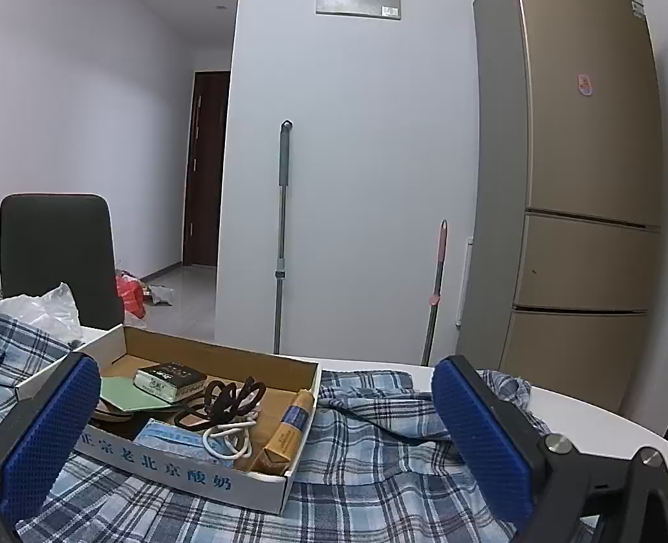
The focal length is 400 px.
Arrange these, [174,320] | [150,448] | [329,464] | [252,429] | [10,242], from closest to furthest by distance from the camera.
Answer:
1. [150,448]
2. [329,464]
3. [252,429]
4. [10,242]
5. [174,320]

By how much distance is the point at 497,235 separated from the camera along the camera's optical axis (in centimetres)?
115.9

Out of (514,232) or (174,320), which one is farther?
(174,320)

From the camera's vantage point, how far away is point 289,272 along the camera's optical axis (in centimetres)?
146.5

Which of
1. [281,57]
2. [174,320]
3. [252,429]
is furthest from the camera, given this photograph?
[174,320]

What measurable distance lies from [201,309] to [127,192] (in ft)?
3.696

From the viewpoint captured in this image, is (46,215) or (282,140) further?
(282,140)

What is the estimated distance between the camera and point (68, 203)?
36.13 inches

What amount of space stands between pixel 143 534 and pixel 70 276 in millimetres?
1024

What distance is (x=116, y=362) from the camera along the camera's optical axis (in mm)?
401

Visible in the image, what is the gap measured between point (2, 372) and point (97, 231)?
0.828 metres

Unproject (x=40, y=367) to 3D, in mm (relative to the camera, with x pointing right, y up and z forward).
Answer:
(-295, -108, 319)

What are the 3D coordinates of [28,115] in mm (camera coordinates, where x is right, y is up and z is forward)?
(-1634, 841, 1562)

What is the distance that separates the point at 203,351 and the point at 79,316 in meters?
0.884

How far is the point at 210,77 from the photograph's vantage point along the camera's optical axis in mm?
3812

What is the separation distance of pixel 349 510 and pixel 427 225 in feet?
4.125

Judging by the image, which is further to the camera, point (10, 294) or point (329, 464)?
point (10, 294)

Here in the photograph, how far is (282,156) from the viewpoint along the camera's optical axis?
4.509ft

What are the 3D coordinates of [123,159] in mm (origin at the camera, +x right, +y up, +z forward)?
(-1624, 871, 2705)

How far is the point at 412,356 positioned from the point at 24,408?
152.0cm

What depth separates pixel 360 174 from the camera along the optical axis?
1400mm

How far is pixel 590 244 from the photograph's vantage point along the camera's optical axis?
3.030 ft

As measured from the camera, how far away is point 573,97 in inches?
33.57
